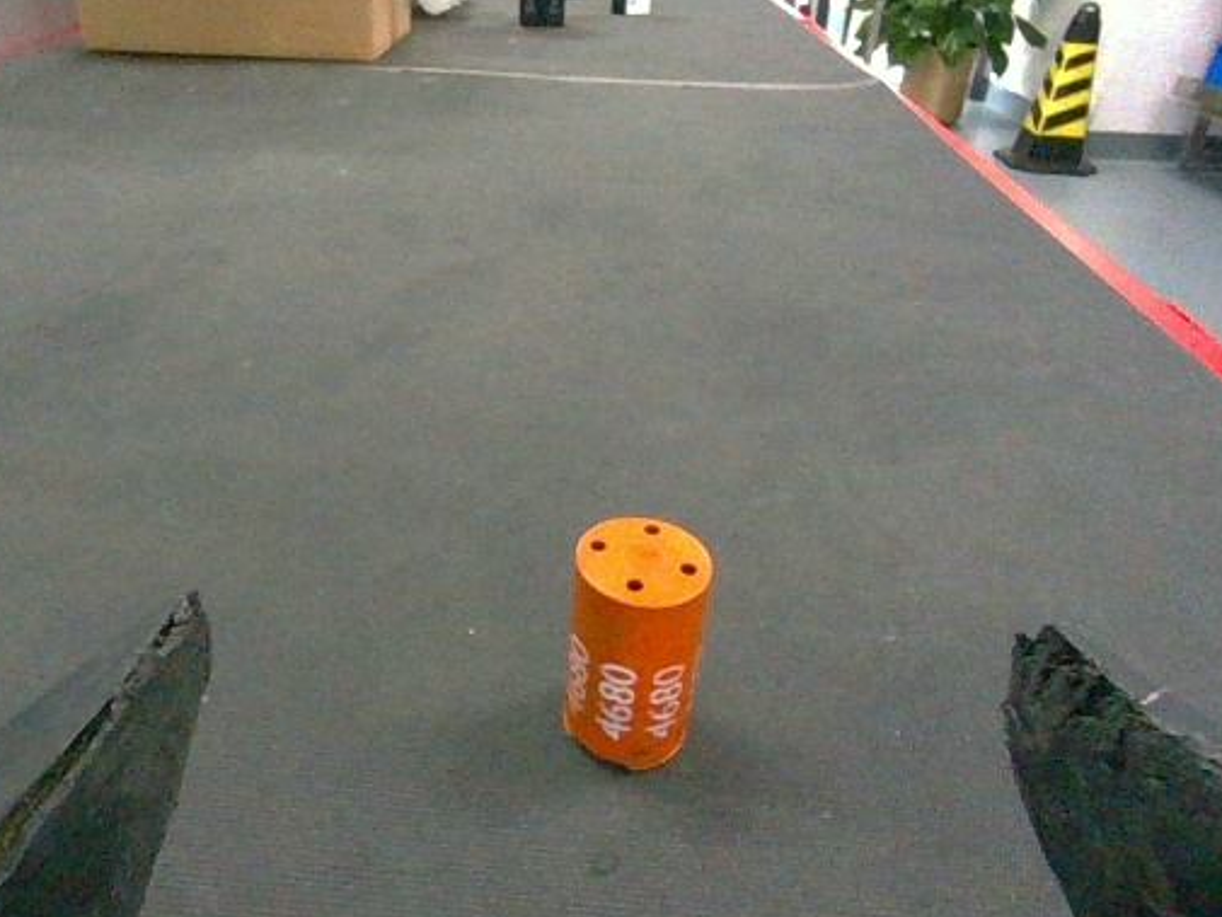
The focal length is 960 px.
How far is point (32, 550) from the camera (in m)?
0.439
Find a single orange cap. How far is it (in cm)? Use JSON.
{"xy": [637, 642], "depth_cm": 30.8}
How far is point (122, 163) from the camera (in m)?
0.974
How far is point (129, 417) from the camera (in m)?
0.544
